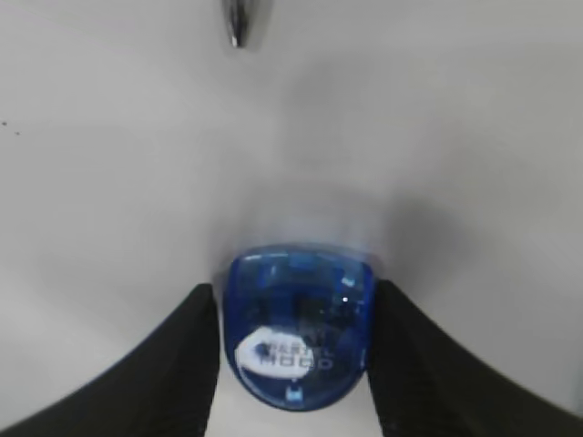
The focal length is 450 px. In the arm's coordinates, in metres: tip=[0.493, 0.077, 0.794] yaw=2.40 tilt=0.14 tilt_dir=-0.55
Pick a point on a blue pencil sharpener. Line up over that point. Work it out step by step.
Blue pencil sharpener: pixel (296, 329)
Spot straight below the gripper: (289, 294)
Offset right in the picture ~ 0.003 m
Offset up in the picture ~ 0.003 m
Picture right, in the arm's axes = (cos(yaw), sin(yaw)) = (cos(2.40), sin(2.40)) = (-0.737, 0.675)
Picture up, in the arm's axes = (-sin(yaw), cos(yaw)) = (-0.675, -0.737)
Move = offset right * picture right + offset up * picture up = 0.003 * (-0.737, 0.675) + 0.003 * (-0.675, -0.737) = (-0.004, 0.000) m
New position = tip + move = (0.493, 0.077) + (-0.004, 0.000) = (0.489, 0.077) m
Length of the move = sqrt((-0.004)**2 + 0.000**2) = 0.004 m
Lined up to begin with (within 0.02 m)? 0.004 < 0.02, so yes
